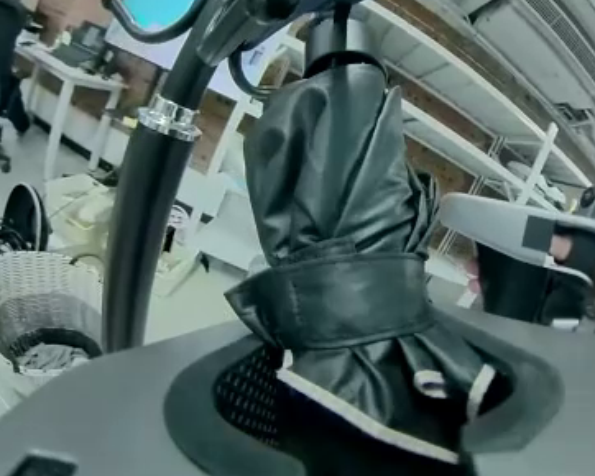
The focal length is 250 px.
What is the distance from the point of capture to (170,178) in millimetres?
193

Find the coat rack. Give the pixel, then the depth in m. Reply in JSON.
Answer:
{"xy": [148, 214], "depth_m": 0.202}

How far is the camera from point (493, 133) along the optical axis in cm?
163.9

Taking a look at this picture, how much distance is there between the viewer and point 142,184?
186 millimetres

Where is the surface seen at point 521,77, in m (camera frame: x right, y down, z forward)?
(1.989, -1.404, 1.338)

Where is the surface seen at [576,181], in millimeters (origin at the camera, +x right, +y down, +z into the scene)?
(2473, -387, 1318)

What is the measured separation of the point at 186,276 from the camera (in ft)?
4.817

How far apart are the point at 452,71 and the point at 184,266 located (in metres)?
1.989

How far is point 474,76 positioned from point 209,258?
2.058m

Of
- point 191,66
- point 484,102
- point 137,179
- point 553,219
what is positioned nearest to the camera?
point 553,219

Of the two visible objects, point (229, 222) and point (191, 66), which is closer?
point (191, 66)

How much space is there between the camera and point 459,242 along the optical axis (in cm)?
206.2

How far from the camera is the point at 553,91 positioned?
1.245 metres

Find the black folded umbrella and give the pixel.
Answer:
(329, 214)

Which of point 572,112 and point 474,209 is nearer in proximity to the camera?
point 474,209

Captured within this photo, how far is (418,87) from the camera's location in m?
1.586

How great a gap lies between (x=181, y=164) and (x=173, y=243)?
146.5 centimetres

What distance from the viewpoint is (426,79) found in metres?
1.459

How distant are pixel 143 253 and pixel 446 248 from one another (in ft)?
7.883
